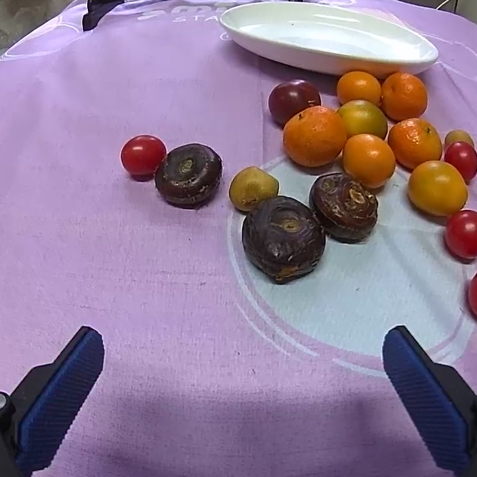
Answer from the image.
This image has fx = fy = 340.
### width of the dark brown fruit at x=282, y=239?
approx. 4.4 centimetres

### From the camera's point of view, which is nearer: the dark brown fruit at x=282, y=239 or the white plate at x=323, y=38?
the dark brown fruit

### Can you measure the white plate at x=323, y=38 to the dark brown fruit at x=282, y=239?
approx. 33.9 centimetres

